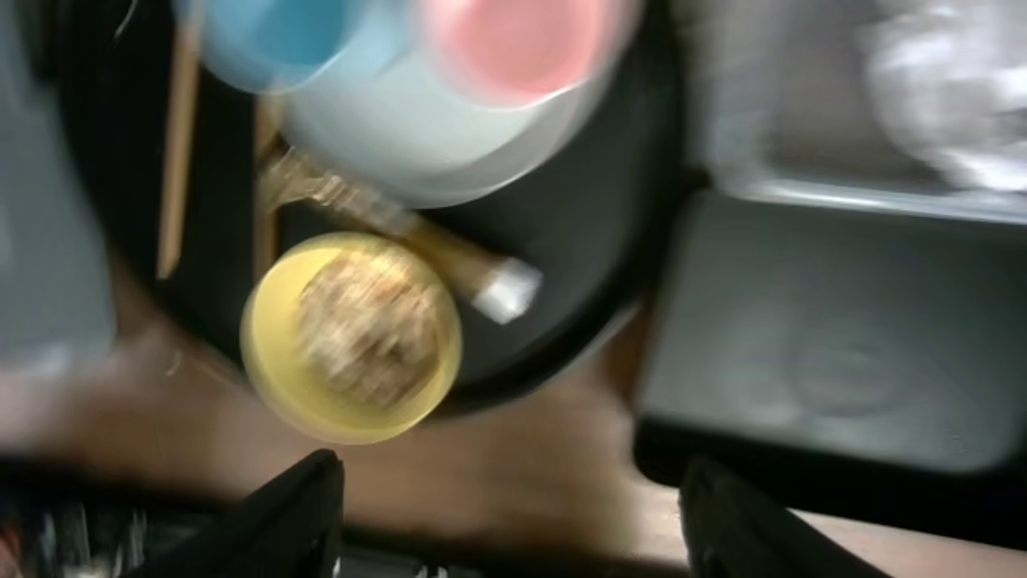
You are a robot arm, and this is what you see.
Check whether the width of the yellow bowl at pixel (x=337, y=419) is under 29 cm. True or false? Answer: true
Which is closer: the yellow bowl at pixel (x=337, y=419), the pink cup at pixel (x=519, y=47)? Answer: the pink cup
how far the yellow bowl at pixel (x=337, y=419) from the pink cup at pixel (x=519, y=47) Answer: 23.9 cm
